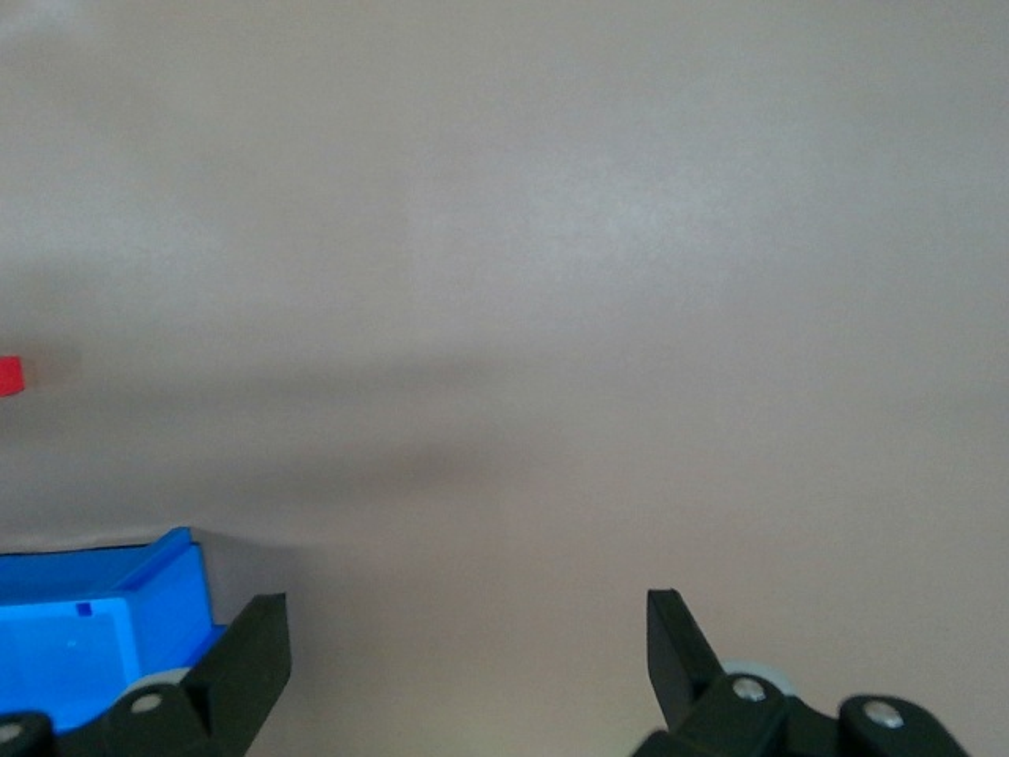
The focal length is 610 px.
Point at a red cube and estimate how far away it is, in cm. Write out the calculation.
Pixel: (8, 377)
Endpoints: (12, 355), (12, 395)
Size in pixels = 395 − 355 = 40 px
Real size ≈ 3.9 cm
Depth = focal length × real size / size in pixels = 610 × 3.9 / 40 = 59.5 cm
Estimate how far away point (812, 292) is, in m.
0.579
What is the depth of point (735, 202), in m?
0.567
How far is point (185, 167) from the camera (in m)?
0.576
